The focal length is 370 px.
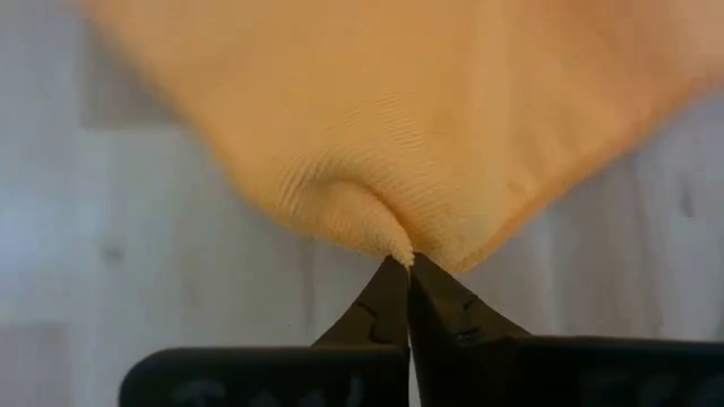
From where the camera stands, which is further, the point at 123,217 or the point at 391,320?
the point at 123,217

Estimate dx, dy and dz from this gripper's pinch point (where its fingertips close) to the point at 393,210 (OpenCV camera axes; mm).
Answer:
(-1, -17, 3)

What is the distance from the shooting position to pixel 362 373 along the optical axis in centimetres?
3.5

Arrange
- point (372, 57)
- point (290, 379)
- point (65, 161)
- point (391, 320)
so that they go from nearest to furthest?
point (290, 379) < point (391, 320) < point (372, 57) < point (65, 161)

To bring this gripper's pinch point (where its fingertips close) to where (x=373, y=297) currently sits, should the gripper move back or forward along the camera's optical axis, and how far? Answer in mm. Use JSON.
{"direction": "back", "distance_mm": 34}

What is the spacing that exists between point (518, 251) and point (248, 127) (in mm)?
106

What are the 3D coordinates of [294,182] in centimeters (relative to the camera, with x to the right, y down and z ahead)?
(-2.1, -0.7, 11.6)

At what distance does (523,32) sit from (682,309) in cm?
11.4

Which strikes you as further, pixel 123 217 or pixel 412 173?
pixel 123 217

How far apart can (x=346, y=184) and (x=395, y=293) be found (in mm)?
45

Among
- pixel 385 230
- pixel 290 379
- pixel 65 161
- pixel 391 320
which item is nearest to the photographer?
pixel 290 379

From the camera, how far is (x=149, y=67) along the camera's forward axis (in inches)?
4.94

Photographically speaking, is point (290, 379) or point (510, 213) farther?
point (510, 213)

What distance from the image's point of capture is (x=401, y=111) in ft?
0.403

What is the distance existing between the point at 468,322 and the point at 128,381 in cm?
5.1

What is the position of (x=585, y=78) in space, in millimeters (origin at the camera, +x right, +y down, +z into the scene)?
(78, -45, 128)

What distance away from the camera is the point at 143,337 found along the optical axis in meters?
0.139

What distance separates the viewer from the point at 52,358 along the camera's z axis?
14.0 centimetres

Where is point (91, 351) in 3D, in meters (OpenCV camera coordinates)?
(-0.105, 0.056, 0.140)

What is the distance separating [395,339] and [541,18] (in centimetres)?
12.8

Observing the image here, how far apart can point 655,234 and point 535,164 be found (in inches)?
2.16

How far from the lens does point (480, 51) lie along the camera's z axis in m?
0.126

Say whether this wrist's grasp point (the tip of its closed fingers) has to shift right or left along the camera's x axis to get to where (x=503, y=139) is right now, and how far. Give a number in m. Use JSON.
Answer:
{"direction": "right", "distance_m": 0.037}

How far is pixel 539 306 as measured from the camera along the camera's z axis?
0.133m

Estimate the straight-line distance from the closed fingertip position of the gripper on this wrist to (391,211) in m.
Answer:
0.017

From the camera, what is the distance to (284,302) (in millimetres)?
138

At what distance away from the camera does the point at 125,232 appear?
0.473 ft
